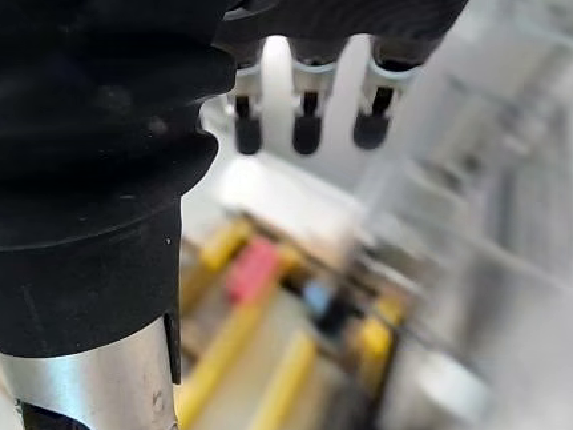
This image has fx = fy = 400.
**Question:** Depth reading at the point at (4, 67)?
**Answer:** 1.7 in.

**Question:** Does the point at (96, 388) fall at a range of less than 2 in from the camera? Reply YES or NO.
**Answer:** NO.

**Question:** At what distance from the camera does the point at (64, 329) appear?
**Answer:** 2.8 in.

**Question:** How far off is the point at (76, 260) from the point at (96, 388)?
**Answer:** 1.2 in.

